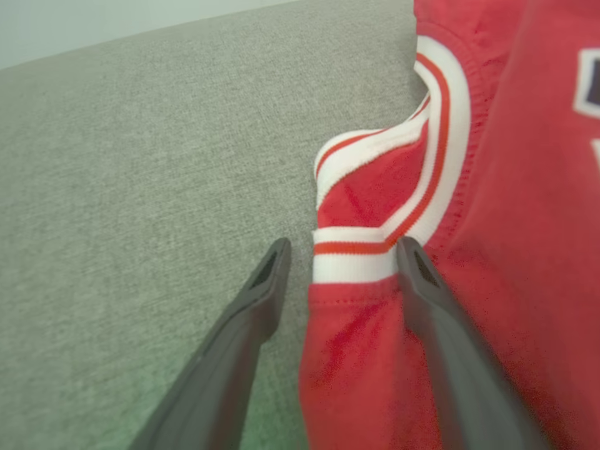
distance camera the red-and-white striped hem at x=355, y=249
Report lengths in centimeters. 10.0
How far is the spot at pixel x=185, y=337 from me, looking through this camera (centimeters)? 9.7
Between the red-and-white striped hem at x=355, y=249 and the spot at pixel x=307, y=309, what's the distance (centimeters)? 2.5
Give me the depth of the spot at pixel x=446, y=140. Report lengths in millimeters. 112
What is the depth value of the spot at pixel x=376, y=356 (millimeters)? 83
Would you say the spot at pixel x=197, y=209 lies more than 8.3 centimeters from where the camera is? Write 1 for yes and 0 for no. 1
